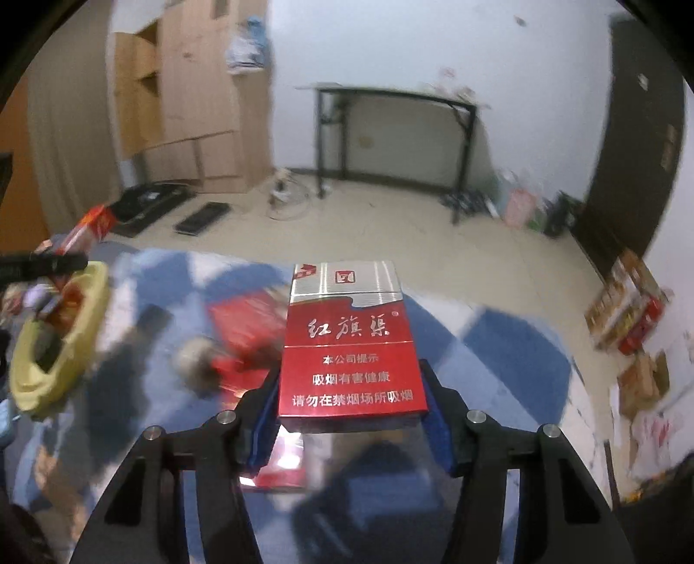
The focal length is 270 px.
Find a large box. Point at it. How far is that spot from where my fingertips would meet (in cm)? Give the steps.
Where the fingertips would meet: pixel (356, 366), depth ≈ 12.9 cm
Large box: pixel (350, 372), depth ≈ 9.4 cm
Forward = object depth - fingertip depth = 9.4 - 12.9 = -3.5 cm
Right of the fingertips ≈ -0.2 cm
Down from the fingertips ≈ -0.7 cm
Distance = √(forward² + right² + down²) = √((-3.5)² + (-0.2)² + (-0.7)²) = 3.6 cm
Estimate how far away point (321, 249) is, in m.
1.128
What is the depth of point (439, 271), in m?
1.071
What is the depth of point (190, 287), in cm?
27.6
